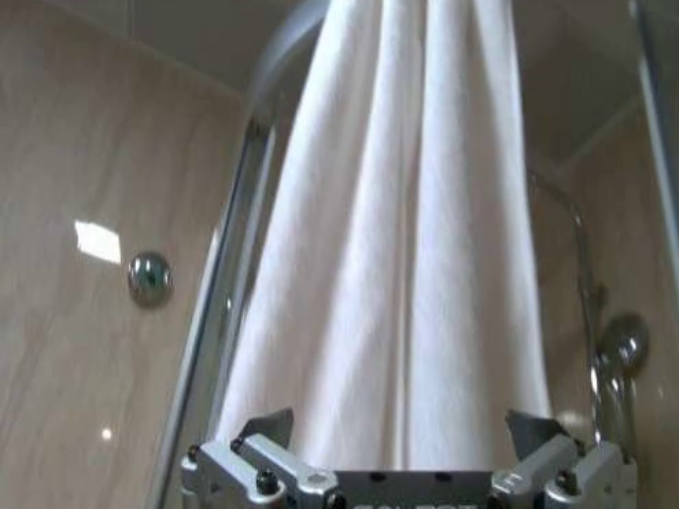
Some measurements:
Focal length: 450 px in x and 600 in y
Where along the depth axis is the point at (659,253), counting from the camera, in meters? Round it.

0.89 m.

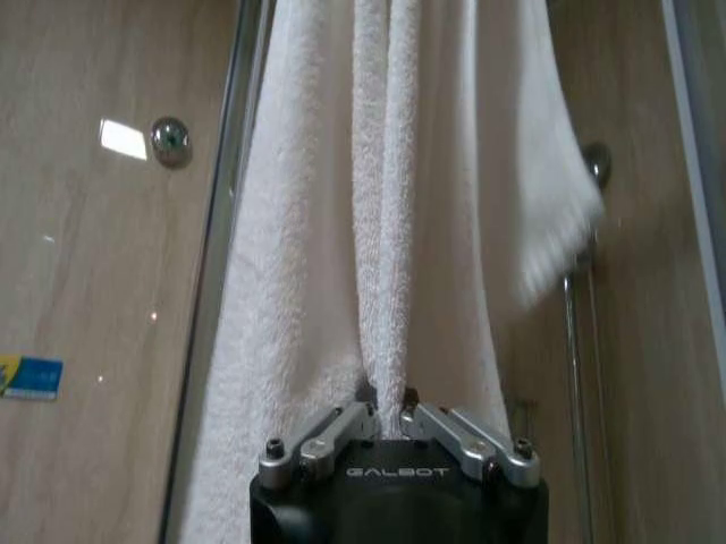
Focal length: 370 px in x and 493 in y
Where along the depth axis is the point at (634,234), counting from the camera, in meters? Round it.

0.80 m.

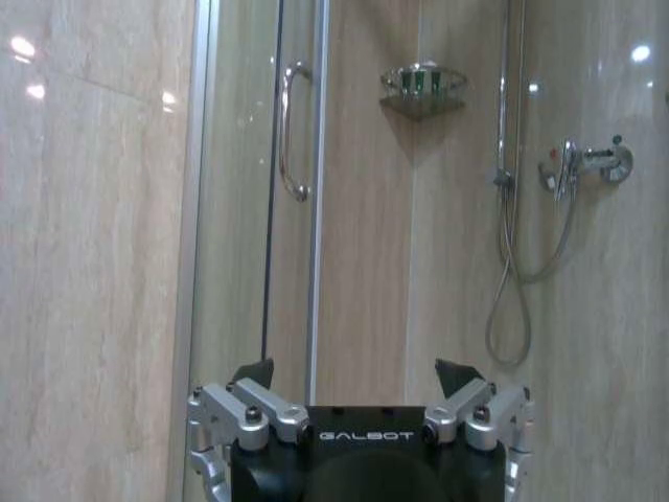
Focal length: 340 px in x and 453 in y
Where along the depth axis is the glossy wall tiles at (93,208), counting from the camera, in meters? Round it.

0.71 m.

